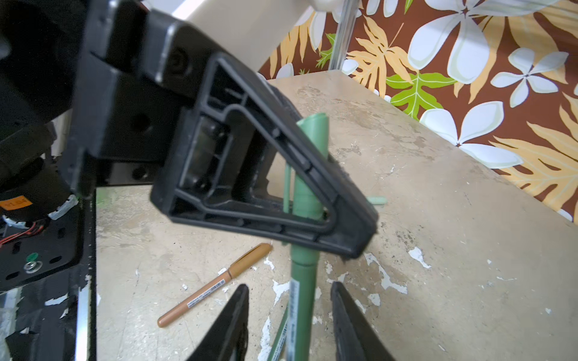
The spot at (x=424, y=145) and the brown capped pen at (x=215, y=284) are 50.9 centimetres apart.
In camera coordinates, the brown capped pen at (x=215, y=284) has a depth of 23.5 centimetres.
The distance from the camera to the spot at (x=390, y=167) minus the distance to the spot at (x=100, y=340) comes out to 21.4 centimetres.
